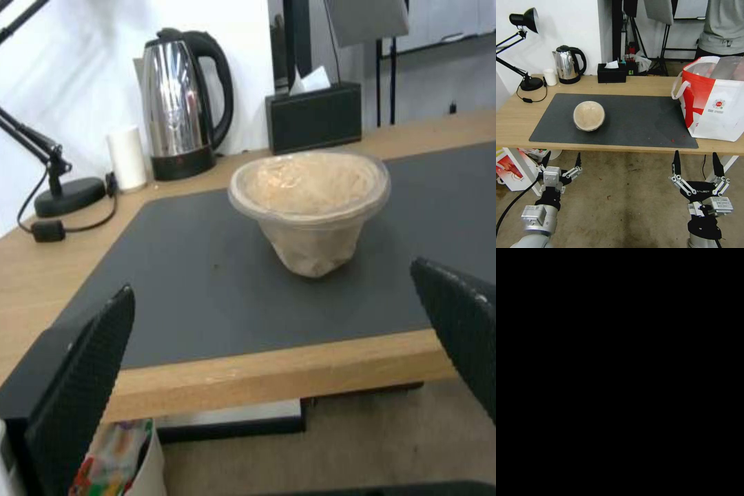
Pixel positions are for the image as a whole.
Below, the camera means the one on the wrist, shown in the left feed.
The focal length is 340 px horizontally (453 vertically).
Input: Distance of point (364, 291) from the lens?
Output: 0.295 m
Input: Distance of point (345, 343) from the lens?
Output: 0.244 m
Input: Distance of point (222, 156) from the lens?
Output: 0.892 m
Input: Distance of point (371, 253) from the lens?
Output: 0.346 m
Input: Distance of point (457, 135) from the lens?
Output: 0.680 m
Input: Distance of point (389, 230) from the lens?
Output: 0.384 m
